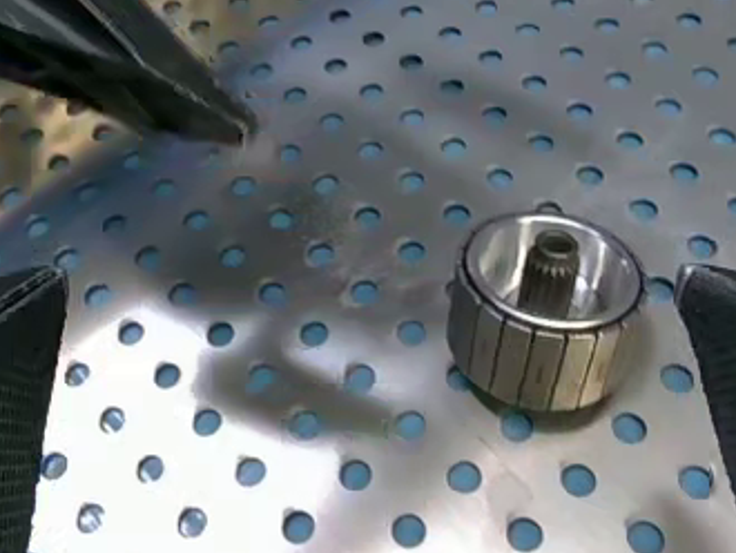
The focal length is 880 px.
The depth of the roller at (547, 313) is 18 cm.
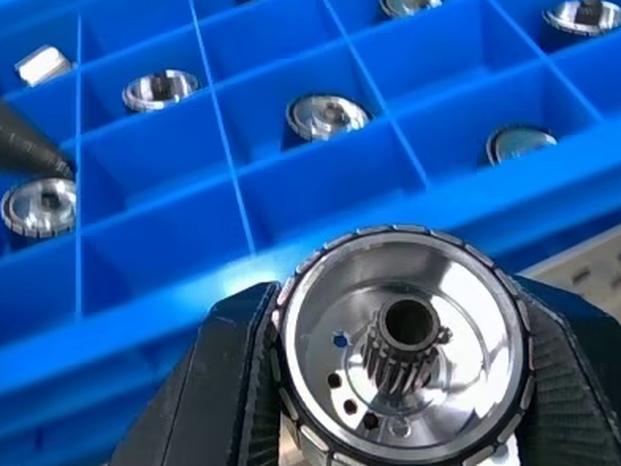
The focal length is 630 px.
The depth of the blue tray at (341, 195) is 22 cm.
